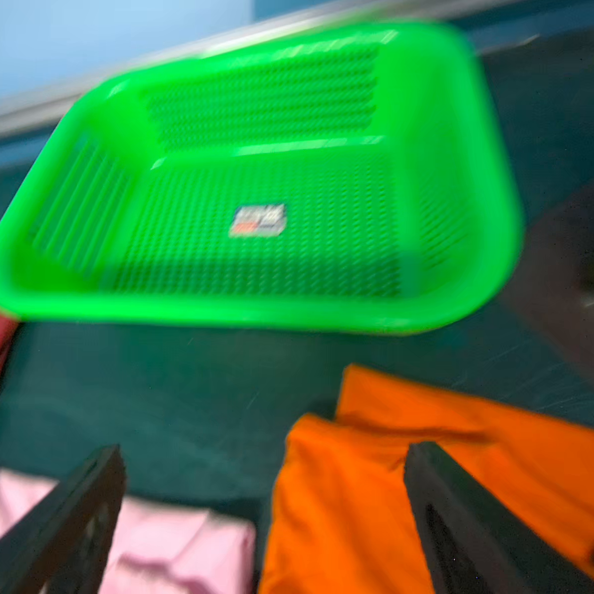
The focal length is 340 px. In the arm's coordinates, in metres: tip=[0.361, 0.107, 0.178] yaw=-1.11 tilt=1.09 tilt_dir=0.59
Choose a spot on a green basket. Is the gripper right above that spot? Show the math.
Green basket: pixel (280, 183)
Going straight down, the gripper lands at: (316, 512)
Offset right in the picture ≈ -0.010 m
Offset up in the picture ≈ 0.292 m
Picture right, in the arm's axes = (cos(yaw), sin(yaw)) = (cos(-1.11), sin(-1.11)) = (0.445, -0.896)
Picture up, in the arm's axes = (-sin(yaw), cos(yaw)) = (0.896, 0.445)
Move = offset right × picture right + offset up × picture up = -0.010 × (0.445, -0.896) + 0.292 × (0.896, 0.445) = (0.257, 0.139) m
New position = tip + move = (0.361, 0.107) + (0.257, 0.139) = (0.618, 0.246) m
Length of the move = √(0.257² + 0.139²) = 0.292 m
Lined up (within 0.02 m)? 0.292 ≥ 0.02, so no
